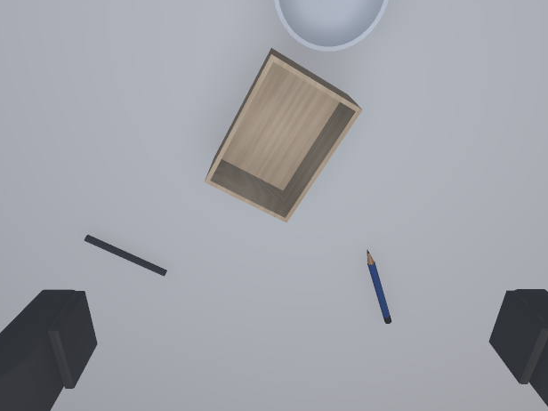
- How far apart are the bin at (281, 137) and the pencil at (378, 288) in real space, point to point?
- Looks like 184 mm.
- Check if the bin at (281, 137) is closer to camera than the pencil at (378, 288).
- yes
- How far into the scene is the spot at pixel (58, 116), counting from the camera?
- That's 299 mm.
